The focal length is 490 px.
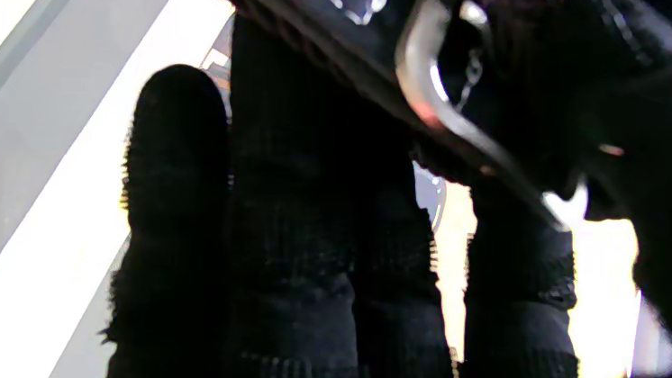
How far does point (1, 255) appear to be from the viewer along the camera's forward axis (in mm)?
375

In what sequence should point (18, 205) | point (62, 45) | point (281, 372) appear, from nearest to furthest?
point (281, 372) → point (18, 205) → point (62, 45)

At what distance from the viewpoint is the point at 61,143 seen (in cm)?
40.1

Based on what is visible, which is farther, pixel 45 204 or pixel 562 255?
pixel 45 204

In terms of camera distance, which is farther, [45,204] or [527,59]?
[45,204]

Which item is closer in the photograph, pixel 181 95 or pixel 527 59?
pixel 527 59

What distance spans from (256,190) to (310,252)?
0.01m

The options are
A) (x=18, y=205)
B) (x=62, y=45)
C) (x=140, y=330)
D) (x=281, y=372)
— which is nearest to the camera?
(x=281, y=372)

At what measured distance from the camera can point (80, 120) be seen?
409 mm

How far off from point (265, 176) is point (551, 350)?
0.07 meters

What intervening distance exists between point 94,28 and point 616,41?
1.476ft

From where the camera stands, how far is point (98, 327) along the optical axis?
1.247 ft

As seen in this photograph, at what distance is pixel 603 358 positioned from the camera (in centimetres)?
48.9

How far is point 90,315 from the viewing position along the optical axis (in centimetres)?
38.0

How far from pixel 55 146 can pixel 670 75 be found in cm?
42.8

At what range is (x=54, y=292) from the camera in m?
0.38

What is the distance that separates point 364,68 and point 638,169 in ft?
0.13

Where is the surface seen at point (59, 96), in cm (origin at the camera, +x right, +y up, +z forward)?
(-22.0, 7.5, 40.9)

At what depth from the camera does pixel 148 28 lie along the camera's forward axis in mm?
439

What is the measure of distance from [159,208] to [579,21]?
8.6cm

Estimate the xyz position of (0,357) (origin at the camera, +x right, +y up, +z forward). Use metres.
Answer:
(-0.229, -0.115, 0.362)

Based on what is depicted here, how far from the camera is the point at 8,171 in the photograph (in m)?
0.39

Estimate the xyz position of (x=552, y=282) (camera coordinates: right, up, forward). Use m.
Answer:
(0.051, -0.022, 0.112)
